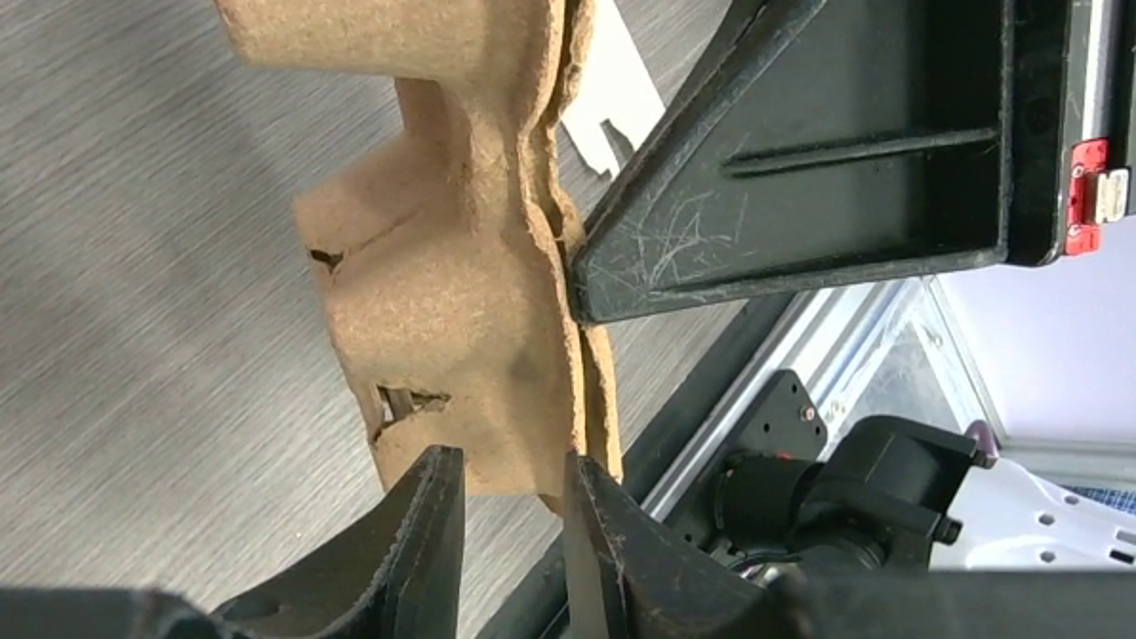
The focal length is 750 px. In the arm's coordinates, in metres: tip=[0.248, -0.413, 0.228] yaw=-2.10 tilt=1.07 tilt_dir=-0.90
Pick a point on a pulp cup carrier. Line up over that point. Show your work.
Pulp cup carrier: at (441, 298)
Spot straight below the gripper: (245, 454)
Gap right in the image ≈ -0.014 m, after correcting for the viewing angle (in raw pixels, the point is right of the landing spot)
Gap up in the image ≈ 0.034 m
Image right, in the arm's axes = (cos(yaw), sin(yaw)) = (cos(-2.10), sin(-2.10)) = (-0.505, -0.863)
Image up, in the arm's axes = (-sin(yaw), cos(yaw)) = (0.863, -0.505)
Move = gap right * image right + gap up * image up = -0.014 * (-0.505, -0.863) + 0.034 * (0.863, -0.505) = (0.036, -0.005) m
Goal = tip + move = (0.248, -0.413) + (0.036, -0.005) = (0.284, -0.418) m
Distance to move = sqrt(0.036^2 + (-0.005)^2) = 0.036 m
Already lined up (within 0.02 m)? 0.036 >= 0.02, so no
